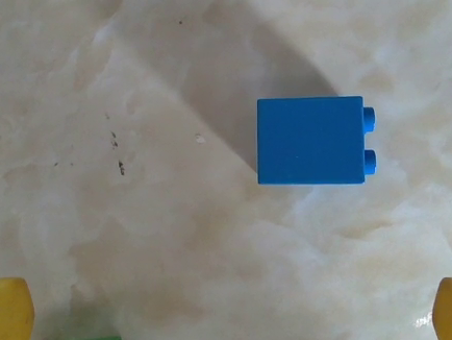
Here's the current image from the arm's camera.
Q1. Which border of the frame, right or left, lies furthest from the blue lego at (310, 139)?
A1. left

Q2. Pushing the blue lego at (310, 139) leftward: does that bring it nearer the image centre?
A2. yes

